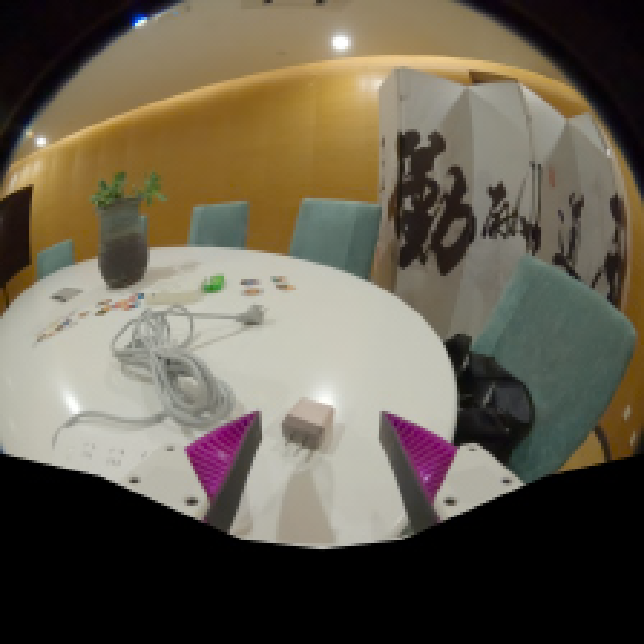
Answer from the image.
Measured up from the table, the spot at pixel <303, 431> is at 2 cm.
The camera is 21 cm above the table.
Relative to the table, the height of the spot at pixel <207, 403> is 4 cm.
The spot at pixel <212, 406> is 3 cm above the table.
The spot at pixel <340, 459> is 0 cm above the table.
